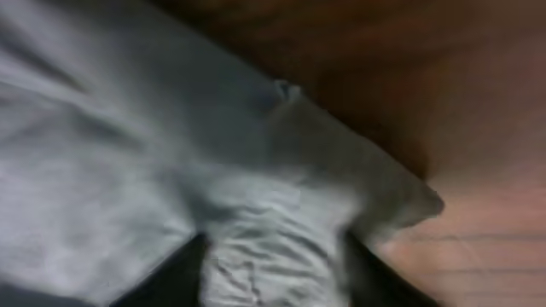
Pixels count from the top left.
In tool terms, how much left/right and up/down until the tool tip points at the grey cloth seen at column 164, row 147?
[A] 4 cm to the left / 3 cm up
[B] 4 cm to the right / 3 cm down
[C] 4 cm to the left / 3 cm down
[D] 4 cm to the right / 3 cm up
[A]

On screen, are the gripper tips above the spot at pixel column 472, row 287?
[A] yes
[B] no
[A]

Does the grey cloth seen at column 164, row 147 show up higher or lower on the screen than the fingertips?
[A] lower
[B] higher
[B]

